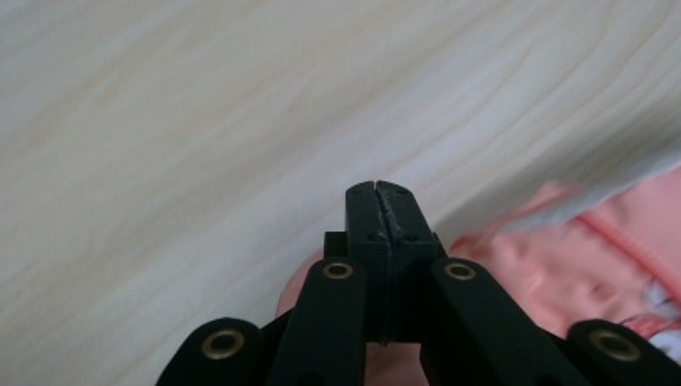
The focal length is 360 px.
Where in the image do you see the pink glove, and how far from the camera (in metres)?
(592, 272), 0.118 metres

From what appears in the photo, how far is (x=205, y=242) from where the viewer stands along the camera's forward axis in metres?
0.152

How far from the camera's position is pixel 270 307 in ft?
0.462

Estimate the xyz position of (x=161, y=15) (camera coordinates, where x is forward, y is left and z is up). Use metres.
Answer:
(0.197, 0.098, 0.097)

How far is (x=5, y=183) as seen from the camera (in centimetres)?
17.0

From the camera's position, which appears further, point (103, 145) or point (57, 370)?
point (103, 145)

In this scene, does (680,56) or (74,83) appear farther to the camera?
(74,83)

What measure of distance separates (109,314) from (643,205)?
205 mm

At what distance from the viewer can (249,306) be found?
0.142 m

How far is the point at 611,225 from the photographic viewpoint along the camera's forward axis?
0.125m

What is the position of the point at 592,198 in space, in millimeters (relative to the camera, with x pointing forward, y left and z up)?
(129, -91, -2)

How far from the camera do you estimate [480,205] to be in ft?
0.482

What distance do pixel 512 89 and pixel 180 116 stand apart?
0.156 metres

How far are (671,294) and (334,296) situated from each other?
0.113 meters

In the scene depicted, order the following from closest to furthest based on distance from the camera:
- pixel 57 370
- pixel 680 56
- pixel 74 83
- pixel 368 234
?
pixel 368 234 → pixel 57 370 → pixel 680 56 → pixel 74 83

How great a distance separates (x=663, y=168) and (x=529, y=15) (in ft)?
0.307

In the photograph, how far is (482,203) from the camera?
0.483 feet

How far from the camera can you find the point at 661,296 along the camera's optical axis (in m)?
0.112
